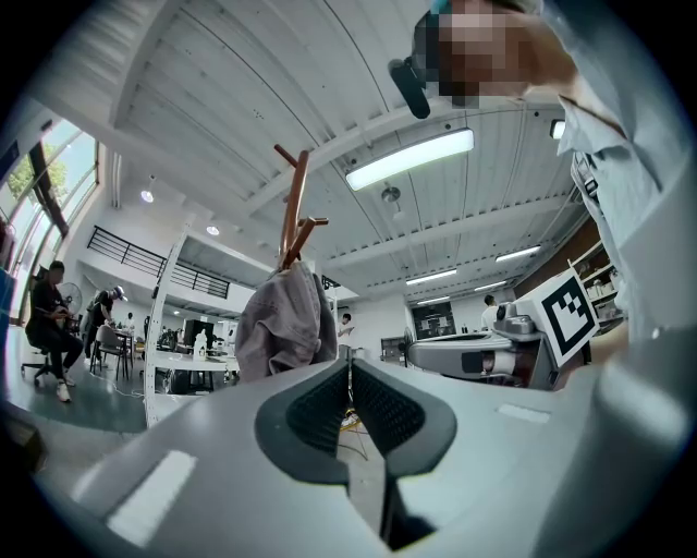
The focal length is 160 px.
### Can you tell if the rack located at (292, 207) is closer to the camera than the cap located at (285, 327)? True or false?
False

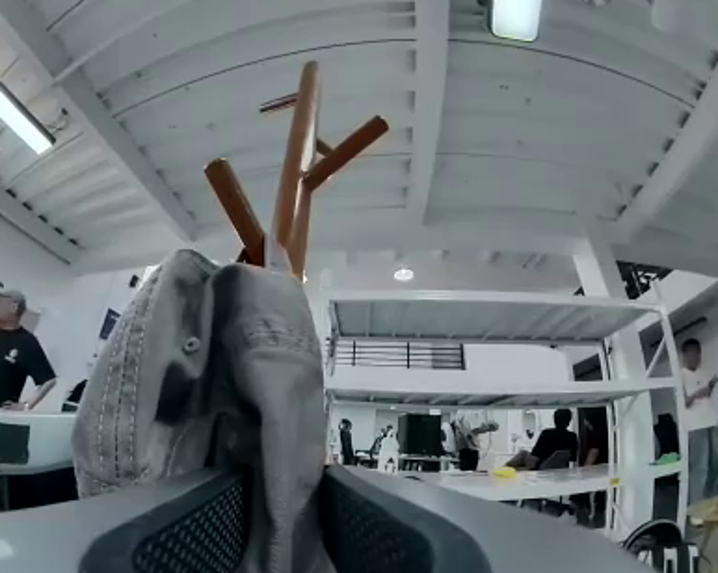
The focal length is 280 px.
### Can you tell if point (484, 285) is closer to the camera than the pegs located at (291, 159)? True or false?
False

